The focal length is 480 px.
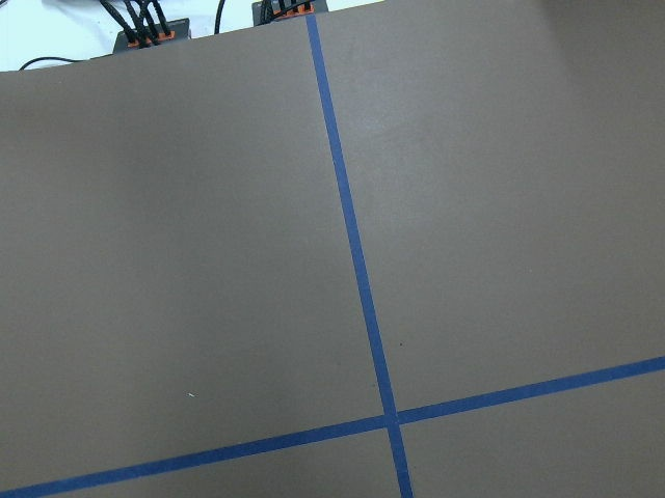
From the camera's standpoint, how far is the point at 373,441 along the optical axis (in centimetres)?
39.0

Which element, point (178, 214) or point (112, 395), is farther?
point (178, 214)

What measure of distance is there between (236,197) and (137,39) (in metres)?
0.251

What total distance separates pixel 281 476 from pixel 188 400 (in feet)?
0.324

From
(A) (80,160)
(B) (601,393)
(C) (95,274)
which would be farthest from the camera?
(A) (80,160)

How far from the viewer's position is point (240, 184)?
1.491 ft

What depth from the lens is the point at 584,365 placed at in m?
0.398

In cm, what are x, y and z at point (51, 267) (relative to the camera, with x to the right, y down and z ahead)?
(-25.8, 1.8, 44.0)

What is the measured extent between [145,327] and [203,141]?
18.4 cm

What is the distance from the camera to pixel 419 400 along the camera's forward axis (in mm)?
396

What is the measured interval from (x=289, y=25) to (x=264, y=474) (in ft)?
1.410

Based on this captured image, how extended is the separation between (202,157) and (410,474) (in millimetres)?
338

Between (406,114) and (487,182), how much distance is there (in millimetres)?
102

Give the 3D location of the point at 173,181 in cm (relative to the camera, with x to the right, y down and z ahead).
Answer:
(-15.3, -6.3, 45.8)

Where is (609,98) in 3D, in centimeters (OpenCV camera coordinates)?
(26.6, -14.4, 46.0)

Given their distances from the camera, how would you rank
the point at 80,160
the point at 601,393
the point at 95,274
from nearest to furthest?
the point at 601,393 → the point at 95,274 → the point at 80,160

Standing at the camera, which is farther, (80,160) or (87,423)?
(80,160)

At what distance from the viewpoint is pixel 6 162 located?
470 millimetres

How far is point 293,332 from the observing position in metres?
0.416

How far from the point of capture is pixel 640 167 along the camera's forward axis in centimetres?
44.1

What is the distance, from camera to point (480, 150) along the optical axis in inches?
17.81

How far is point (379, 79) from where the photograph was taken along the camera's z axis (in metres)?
0.477

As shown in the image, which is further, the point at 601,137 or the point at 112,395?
the point at 601,137
